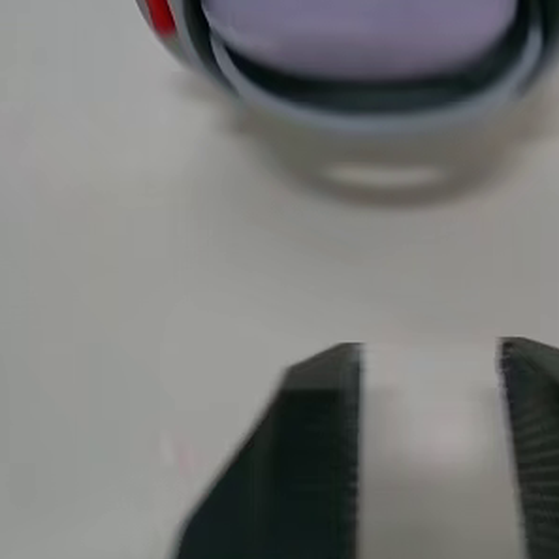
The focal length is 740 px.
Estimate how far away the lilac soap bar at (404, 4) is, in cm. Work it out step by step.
Actual size ~ 4.5 cm
Opposite edges: (202, 6), (516, 3)
Size in pixels = sqrt((516 - 202)**2 + (6 - 3)**2) = 314 px
Depth = focal length * actual size / size in pixels = 740 * 4.5 / 314 = 10.6 cm
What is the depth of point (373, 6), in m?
0.101
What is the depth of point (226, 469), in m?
0.072
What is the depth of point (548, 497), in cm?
7.5
